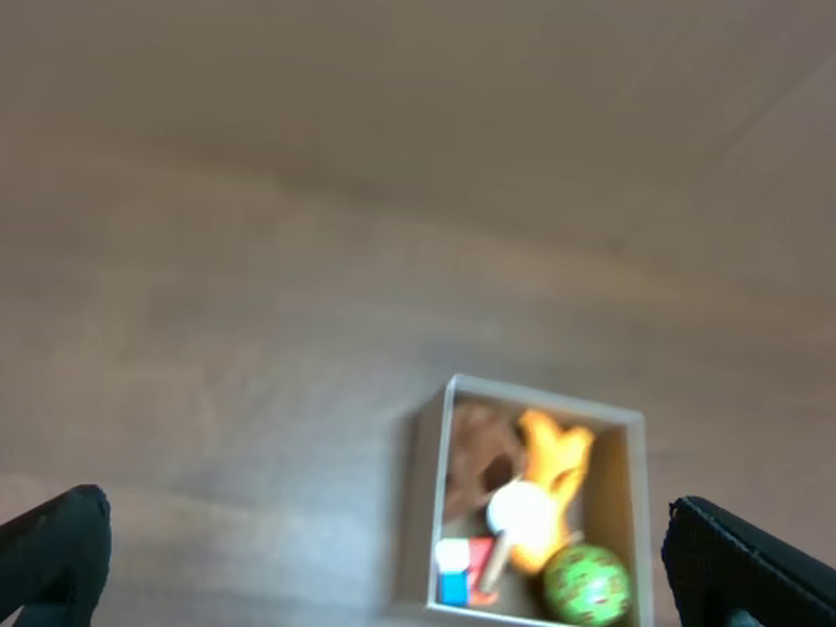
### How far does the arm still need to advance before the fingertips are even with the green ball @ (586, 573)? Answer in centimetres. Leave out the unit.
25.4

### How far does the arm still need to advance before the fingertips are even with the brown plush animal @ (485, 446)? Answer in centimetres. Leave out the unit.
30.9

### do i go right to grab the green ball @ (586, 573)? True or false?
true

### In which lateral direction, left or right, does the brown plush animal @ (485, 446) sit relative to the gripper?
right

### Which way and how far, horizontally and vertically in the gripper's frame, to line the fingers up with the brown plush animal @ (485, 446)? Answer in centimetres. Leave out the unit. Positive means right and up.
7.7, -23.6

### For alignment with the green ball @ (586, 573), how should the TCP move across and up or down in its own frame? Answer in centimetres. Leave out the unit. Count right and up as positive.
16.0, -32.5

